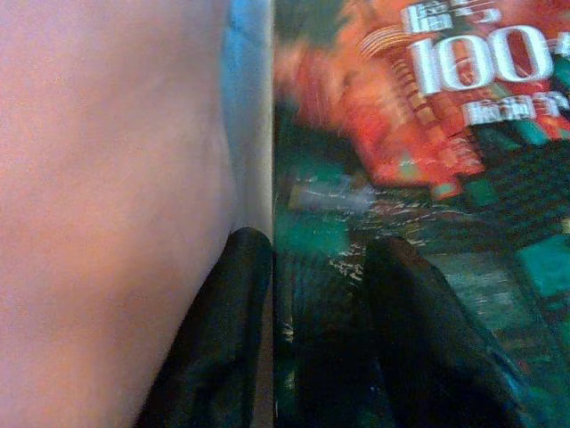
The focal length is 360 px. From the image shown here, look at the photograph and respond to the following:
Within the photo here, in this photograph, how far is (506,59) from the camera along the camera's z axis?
122 mm

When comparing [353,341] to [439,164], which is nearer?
[353,341]

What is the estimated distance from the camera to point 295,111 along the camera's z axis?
0.400ft

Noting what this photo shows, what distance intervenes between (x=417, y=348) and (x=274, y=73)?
0.335ft

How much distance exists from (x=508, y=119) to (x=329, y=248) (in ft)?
0.234

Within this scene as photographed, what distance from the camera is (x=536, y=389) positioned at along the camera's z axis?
92 millimetres

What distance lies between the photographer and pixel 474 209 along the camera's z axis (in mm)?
109

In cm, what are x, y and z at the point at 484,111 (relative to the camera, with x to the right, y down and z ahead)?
(6.3, -3.4, 11.8)

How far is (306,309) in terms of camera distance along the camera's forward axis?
0.098m

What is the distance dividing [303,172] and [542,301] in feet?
0.249

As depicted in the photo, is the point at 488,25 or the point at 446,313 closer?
the point at 446,313

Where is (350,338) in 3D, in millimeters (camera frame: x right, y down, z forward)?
(16, 31, 93)

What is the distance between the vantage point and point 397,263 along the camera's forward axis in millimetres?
81

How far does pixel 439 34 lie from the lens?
0.127 metres

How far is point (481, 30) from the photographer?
0.127 m

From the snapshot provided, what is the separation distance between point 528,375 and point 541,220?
4.3 centimetres

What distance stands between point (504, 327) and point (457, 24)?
4.04 inches

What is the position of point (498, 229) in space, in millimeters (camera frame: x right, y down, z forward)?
(61, 4, 107)

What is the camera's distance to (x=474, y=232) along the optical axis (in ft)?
0.351

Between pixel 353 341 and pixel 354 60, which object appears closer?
pixel 353 341

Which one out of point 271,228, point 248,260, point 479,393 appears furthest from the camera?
point 271,228

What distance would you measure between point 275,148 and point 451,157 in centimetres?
5.5

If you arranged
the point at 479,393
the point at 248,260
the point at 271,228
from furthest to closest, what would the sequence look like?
the point at 271,228, the point at 248,260, the point at 479,393
